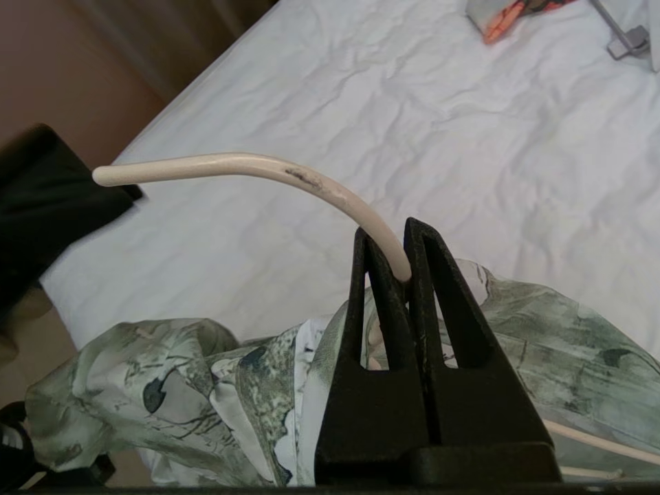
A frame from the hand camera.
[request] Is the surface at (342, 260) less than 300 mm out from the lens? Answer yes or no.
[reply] No.
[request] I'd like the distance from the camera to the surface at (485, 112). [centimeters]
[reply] Roughly 63.2 cm from the viewpoint.
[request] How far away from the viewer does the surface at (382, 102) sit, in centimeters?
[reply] About 70.7 cm from the camera.
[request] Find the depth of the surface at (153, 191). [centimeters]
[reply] It's 80.6 cm away.
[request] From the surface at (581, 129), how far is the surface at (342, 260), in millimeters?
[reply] Looks like 369 mm.
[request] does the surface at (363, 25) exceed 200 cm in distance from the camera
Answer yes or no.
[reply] No.
